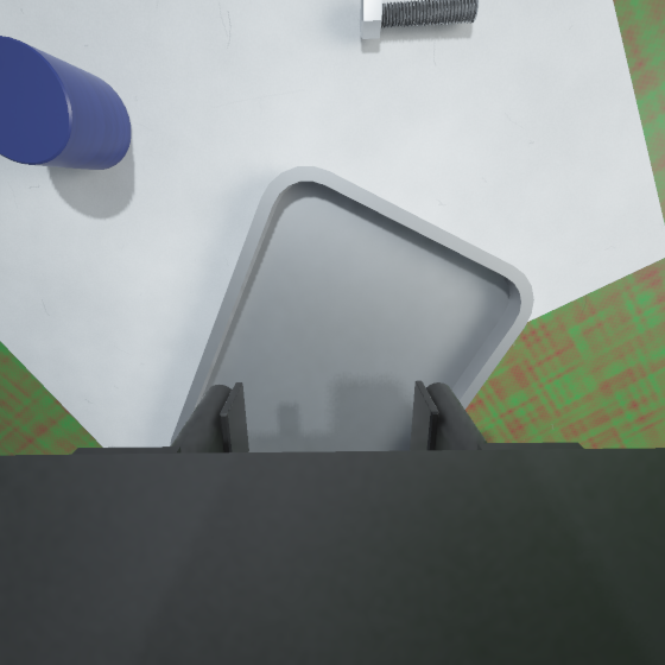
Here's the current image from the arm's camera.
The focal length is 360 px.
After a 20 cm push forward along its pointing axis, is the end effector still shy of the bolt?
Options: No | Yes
No
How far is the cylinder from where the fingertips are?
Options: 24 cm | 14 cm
14 cm
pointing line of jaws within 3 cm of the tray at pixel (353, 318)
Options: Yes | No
Yes
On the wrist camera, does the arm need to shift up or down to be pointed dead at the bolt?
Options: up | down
up
